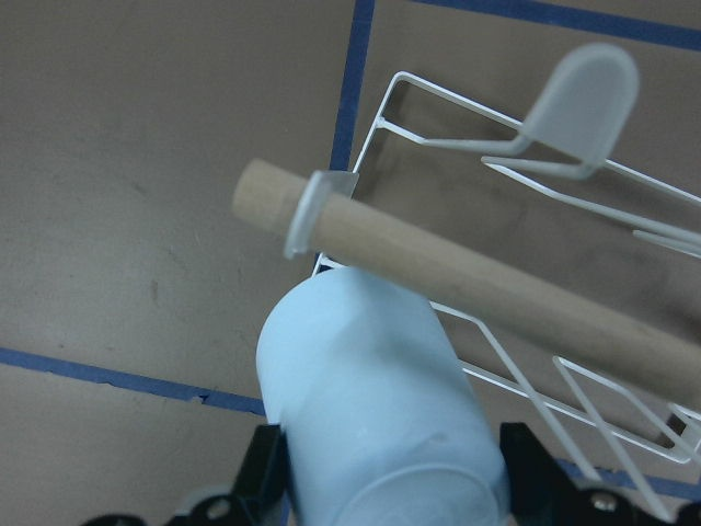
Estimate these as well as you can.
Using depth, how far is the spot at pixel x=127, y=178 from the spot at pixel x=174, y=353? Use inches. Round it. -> Around 4 inches
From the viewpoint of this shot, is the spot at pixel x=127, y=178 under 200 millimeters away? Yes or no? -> No
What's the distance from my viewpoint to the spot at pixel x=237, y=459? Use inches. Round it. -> Around 12 inches
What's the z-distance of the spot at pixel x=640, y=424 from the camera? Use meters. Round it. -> Around 0.29 meters
